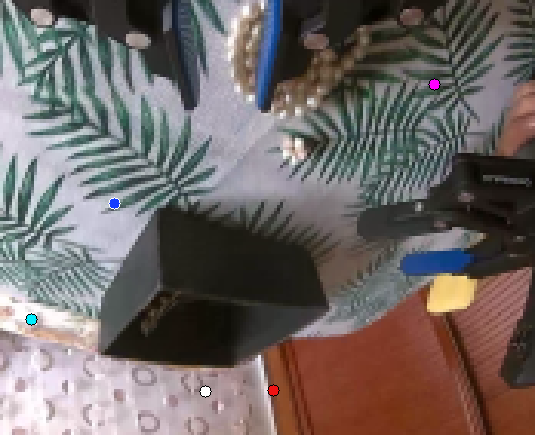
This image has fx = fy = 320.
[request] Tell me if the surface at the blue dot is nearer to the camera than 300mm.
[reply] yep
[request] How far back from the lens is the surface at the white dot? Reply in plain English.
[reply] Along the camera's viewing axis, the surface at the white dot is 1907mm out.
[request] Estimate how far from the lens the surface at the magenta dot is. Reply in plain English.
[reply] From the look of it, the surface at the magenta dot is 162mm from the camera.
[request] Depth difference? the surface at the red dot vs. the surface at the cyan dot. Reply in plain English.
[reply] The surface at the red dot is more remote from the camera than the surface at the cyan dot by 1249mm.
